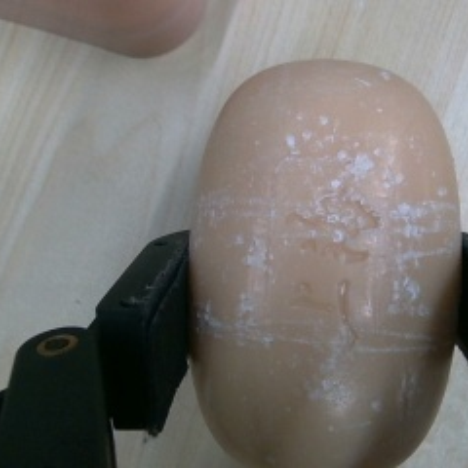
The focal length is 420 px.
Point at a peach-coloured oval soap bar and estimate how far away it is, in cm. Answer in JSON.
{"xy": [328, 264], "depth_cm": 7.3}
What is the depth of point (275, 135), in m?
0.08
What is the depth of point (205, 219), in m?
0.08
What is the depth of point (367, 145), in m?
0.08
